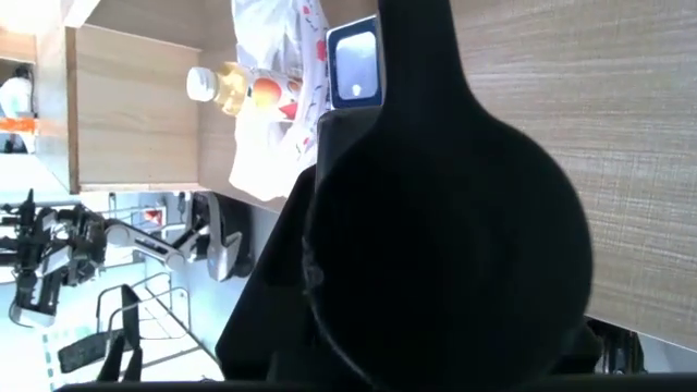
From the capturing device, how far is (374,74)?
0.38 meters

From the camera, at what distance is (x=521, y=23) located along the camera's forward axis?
1.106ft

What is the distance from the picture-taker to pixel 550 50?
0.32 meters

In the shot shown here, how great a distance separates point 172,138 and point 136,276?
2.68m

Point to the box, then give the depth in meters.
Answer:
(355, 68), 0.396 meters

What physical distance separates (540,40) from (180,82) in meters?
0.78

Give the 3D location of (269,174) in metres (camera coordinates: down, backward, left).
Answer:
(-0.029, -0.510, 0.111)

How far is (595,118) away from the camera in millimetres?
294

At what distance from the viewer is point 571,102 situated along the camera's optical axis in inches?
12.07

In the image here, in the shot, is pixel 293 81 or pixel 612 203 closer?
pixel 612 203

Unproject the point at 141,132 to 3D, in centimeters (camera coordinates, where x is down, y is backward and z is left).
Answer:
(-14.3, -80.8, 47.1)

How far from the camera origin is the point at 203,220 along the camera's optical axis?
2037 mm

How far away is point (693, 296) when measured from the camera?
25.6 cm

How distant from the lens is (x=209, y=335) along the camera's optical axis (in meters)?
2.52

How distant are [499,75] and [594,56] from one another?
0.08 metres

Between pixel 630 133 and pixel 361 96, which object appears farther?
pixel 361 96

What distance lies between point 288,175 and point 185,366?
251.2 centimetres

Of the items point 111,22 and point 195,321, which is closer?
point 111,22
